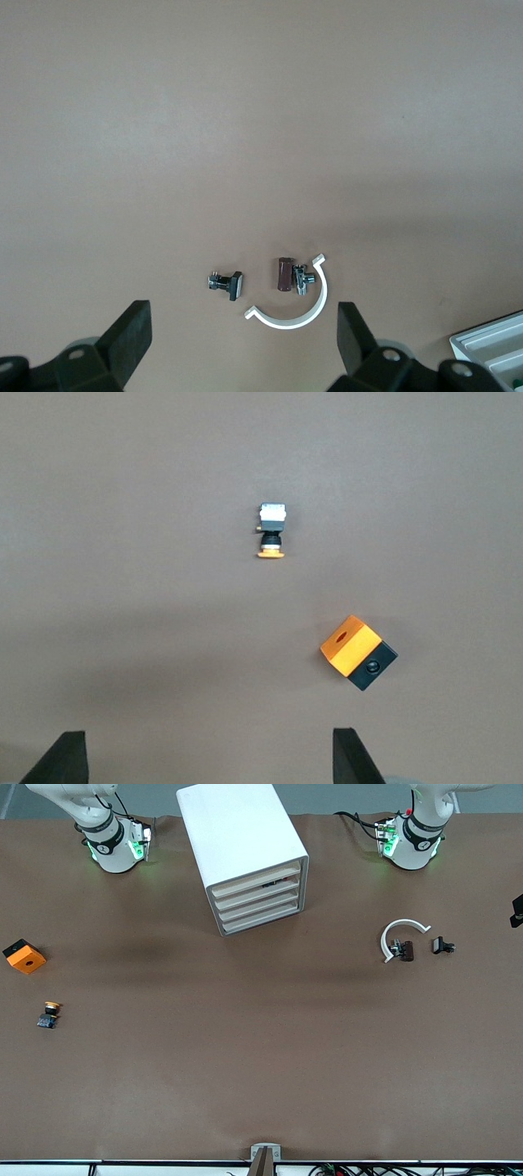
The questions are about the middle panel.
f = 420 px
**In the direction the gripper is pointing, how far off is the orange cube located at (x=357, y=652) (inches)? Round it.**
16 inches

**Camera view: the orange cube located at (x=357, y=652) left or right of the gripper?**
right

